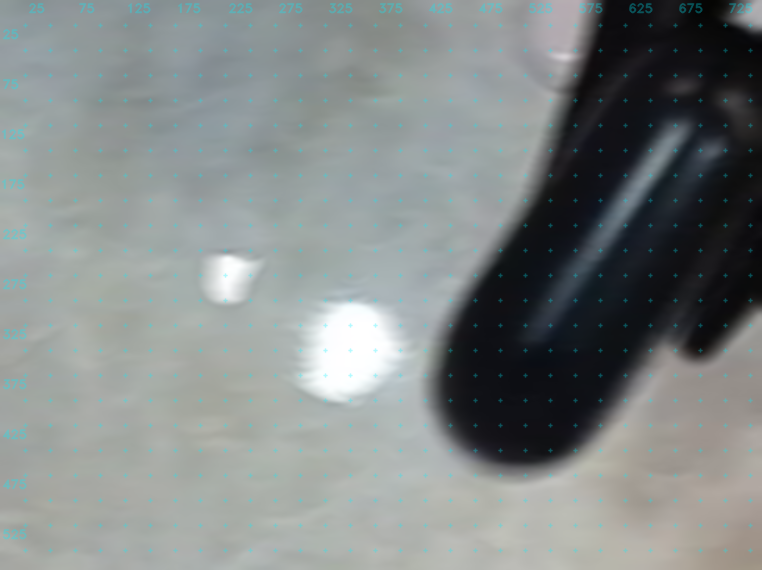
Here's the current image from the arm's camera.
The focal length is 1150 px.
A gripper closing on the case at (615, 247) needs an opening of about 2.4cm.
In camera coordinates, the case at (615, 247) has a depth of 13.1cm.
